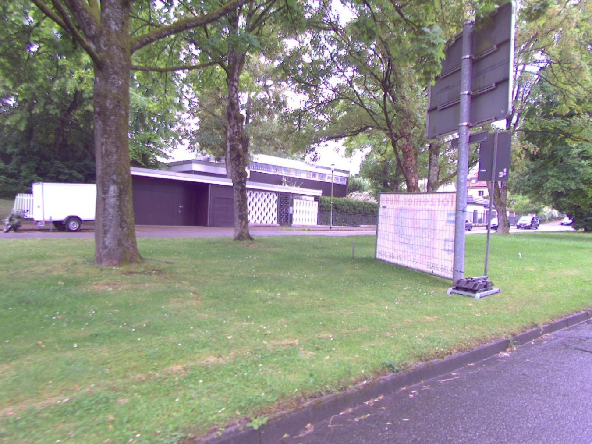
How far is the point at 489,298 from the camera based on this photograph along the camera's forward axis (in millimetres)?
7537

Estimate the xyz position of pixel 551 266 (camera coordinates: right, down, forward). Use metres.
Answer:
(6.86, 1.15, 12.11)

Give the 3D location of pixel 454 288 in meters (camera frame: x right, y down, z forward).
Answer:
(2.92, 1.18, 8.21)

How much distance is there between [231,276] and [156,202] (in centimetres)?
2252

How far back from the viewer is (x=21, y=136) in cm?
2169

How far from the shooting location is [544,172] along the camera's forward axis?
97.8 feet

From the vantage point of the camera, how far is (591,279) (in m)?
10.3

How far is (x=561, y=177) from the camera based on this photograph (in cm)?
2862

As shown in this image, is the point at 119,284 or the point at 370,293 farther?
the point at 370,293

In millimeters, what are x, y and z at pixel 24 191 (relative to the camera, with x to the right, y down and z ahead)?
(-14147, -1549, 21898)

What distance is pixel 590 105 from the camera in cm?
1735

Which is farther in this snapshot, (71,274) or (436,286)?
(436,286)

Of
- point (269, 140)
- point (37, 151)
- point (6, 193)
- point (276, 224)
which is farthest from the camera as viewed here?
point (276, 224)

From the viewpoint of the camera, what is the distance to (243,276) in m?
8.07

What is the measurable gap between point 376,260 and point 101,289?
7.26m

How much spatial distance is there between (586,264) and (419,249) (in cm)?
683

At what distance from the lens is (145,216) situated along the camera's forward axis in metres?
28.2

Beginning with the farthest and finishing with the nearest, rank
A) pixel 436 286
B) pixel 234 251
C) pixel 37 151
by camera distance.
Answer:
pixel 37 151 > pixel 234 251 > pixel 436 286

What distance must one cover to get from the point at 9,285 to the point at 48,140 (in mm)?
25695

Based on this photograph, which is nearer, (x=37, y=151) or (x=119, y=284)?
(x=119, y=284)

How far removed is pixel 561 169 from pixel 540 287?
24.1 m

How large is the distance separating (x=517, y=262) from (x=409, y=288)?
20.3 ft

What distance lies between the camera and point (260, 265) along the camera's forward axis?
31.7 ft
